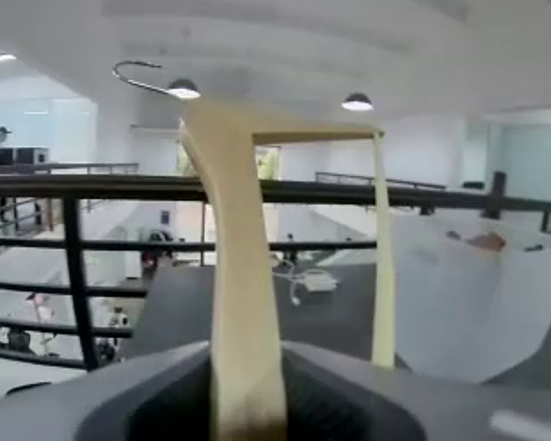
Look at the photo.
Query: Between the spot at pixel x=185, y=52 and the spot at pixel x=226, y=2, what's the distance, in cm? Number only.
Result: 161
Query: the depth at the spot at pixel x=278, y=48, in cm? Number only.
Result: 451
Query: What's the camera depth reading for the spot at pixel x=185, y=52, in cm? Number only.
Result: 447
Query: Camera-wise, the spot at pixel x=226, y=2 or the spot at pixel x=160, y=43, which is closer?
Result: spot at pixel x=226, y=2
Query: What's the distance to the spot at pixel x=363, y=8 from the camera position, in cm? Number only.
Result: 335
